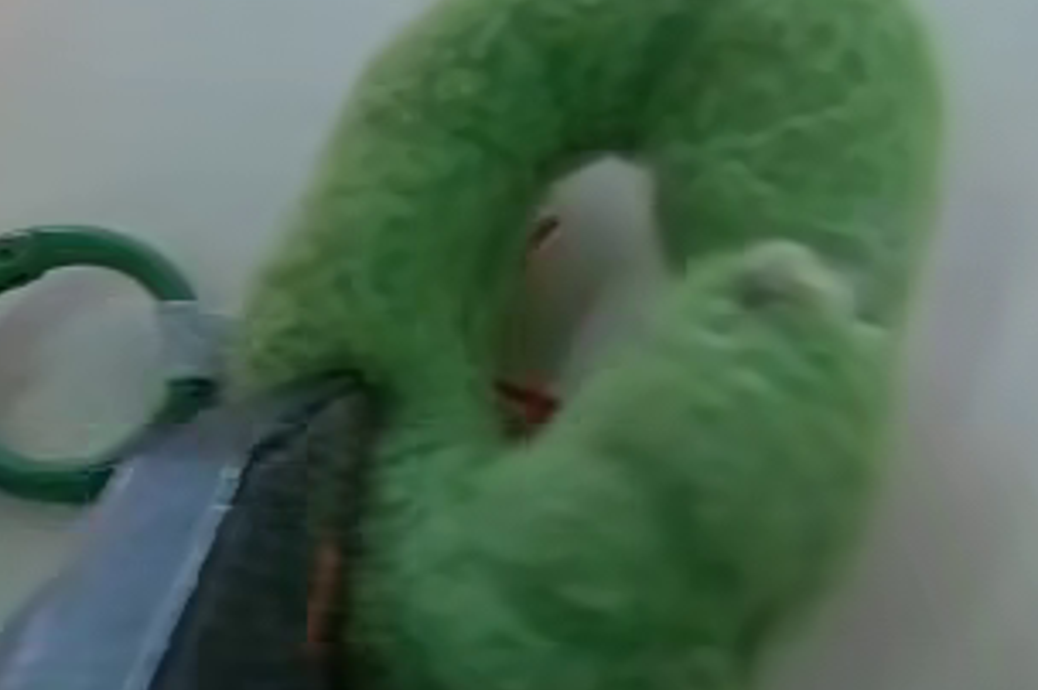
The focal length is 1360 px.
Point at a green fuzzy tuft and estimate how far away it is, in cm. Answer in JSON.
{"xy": [578, 589], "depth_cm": 8.6}
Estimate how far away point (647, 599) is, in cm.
8.6
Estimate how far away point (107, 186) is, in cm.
12.0
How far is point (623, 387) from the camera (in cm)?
8.9
